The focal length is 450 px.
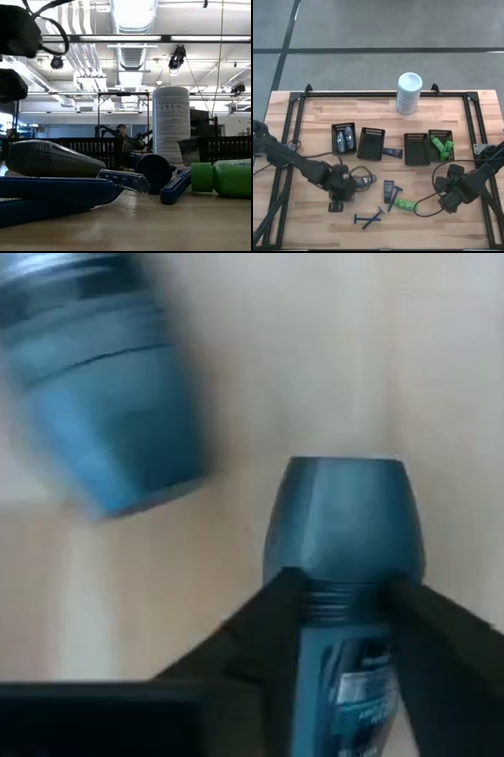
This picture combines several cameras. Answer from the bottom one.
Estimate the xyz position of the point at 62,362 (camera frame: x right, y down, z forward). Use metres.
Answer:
(-0.045, -0.034, 0.114)

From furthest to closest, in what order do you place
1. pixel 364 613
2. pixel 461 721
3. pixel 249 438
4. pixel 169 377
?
1. pixel 249 438
2. pixel 169 377
3. pixel 364 613
4. pixel 461 721

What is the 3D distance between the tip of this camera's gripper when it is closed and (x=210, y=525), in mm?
54

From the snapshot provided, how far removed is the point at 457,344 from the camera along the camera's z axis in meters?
0.142

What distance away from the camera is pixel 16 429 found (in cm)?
14.3

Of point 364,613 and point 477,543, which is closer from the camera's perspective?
point 364,613

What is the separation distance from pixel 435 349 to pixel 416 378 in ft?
0.037

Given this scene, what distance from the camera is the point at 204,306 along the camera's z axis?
14.0cm

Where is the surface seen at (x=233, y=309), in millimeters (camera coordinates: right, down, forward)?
(-6, -60, 140)

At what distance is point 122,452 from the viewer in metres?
0.118

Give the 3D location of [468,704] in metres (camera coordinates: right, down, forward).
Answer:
(0.031, 0.029, 0.061)

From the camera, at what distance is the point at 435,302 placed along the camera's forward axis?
0.461 ft

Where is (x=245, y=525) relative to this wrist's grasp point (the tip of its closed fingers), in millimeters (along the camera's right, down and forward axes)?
(-24, -14, 39)

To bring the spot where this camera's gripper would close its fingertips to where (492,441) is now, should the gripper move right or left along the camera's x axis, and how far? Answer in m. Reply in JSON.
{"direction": "right", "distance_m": 0.058}

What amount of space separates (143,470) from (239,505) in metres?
0.036

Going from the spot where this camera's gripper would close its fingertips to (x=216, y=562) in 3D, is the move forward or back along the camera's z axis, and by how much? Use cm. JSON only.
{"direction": "forward", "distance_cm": 3.9}

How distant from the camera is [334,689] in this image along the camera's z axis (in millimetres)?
97

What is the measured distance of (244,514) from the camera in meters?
0.146

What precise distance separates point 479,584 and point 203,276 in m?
0.134

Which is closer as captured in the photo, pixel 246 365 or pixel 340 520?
pixel 340 520

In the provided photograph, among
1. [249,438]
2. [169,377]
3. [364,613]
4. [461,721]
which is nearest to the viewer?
[461,721]

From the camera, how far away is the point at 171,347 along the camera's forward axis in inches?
4.94

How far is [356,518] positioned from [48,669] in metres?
0.111

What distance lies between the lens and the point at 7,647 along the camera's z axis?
14.8cm

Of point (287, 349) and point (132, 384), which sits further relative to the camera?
point (287, 349)

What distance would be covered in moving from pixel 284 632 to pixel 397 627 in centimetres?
3.0
